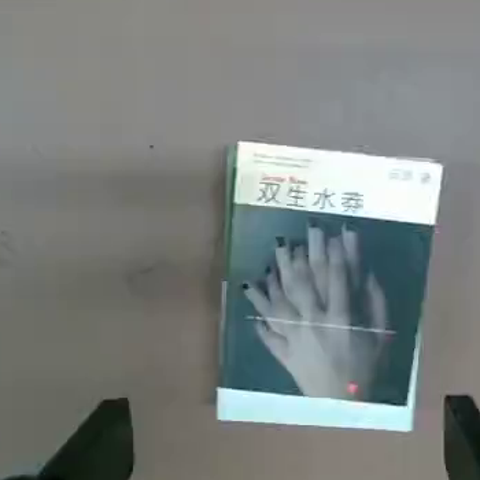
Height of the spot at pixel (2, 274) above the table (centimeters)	0.0
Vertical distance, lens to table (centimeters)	48.3
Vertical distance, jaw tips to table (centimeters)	33.5
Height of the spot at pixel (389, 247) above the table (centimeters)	5.4
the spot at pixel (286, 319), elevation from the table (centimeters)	4.6
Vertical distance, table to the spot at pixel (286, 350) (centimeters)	4.6
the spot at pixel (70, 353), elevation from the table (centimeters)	0.0
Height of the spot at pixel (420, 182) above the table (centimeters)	6.0
